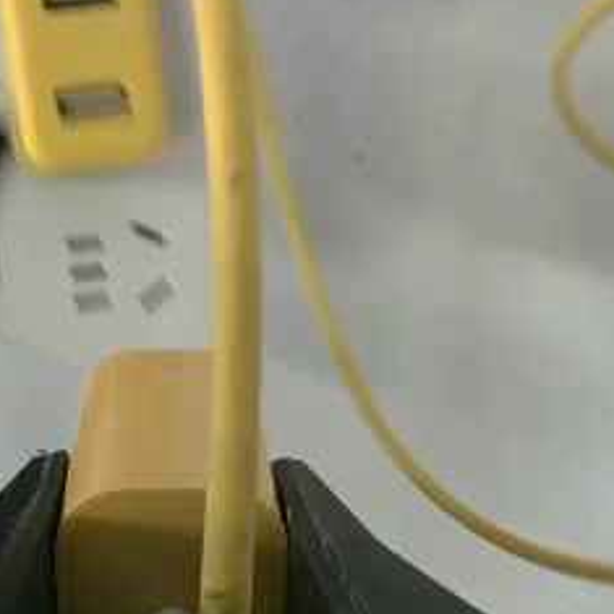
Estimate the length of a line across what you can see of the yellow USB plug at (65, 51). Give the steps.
True size: about 2.5 cm
Edges: (7, 58), (158, 41)
Apparent size = sqrt((158 - 7)^2 + (58 - 41)^2) = 152 px
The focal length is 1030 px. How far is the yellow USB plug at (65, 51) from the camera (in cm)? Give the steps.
Depth = focal length * true size / apparent size = 1030 * 2.5 / 152 = 16.9 cm
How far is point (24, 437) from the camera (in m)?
0.462
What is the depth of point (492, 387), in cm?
26.6
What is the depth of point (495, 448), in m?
0.268
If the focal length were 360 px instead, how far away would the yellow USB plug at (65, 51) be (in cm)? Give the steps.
Depth = focal length * true size / apparent size = 360 * 2.5 / 152 = 5.9 cm
